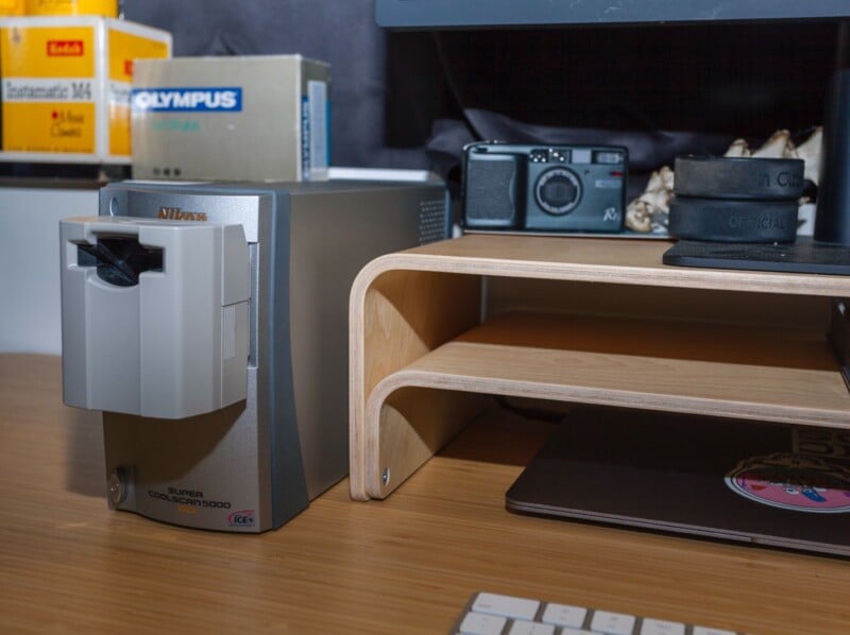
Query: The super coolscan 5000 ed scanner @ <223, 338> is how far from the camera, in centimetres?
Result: The depth is 74.3 centimetres.
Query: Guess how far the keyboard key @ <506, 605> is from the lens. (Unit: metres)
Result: I'd say 0.698 metres.
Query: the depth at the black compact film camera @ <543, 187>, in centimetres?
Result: I'd estimate 97.2 centimetres.
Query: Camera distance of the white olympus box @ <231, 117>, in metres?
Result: Roughly 1.038 metres.
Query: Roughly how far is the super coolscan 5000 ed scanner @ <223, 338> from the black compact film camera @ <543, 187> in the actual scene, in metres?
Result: Approximately 0.308 metres.
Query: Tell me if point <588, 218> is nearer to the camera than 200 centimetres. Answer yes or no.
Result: yes
